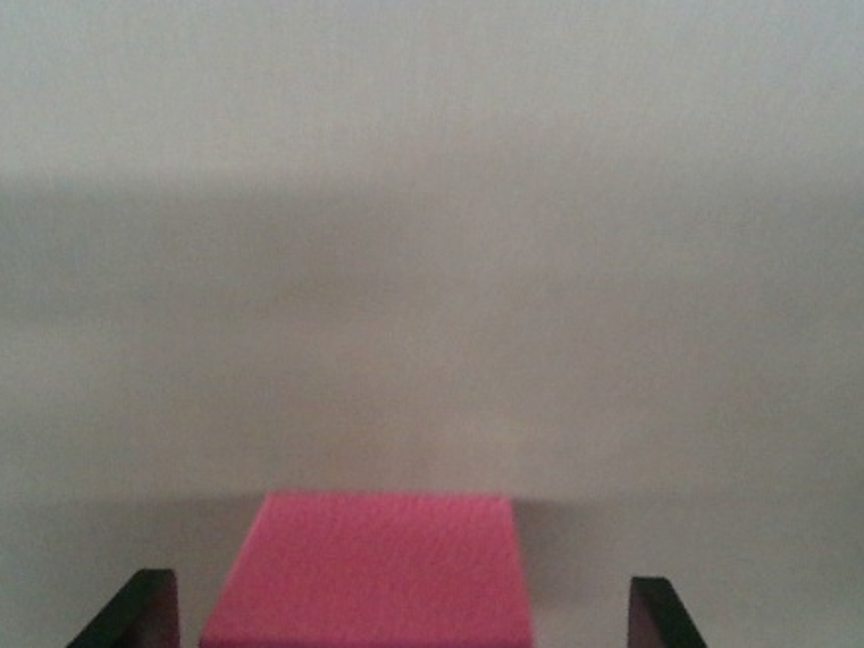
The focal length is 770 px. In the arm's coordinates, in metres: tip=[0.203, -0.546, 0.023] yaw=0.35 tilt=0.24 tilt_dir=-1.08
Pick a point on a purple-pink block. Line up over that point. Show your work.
Purple-pink block: at (368, 623)
Where the gripper would land: (404, 614)
Error right in the picture ~ -0.005 m
Error up in the picture ~ 0.020 m
Picture right, in the arm's axes = (cos(yaw), sin(yaw)) = (cos(0.35), sin(0.35)) = (0.939, 0.343)
Picture up, in the arm's axes = (-sin(yaw), cos(yaw)) = (-0.343, 0.939)
Move = error right * picture right + error up * picture up = -0.005 * (0.939, 0.343) + 0.020 * (-0.343, 0.939) = (-0.012, 0.017) m
New position = tip + move = (0.203, -0.546) + (-0.012, 0.017) = (0.191, -0.529) m
Distance to move = sqrt((-0.012)**2 + 0.017**2) = 0.021 m
Lined up before moving (within 0.02 m)? 0.021 >= 0.02, so no
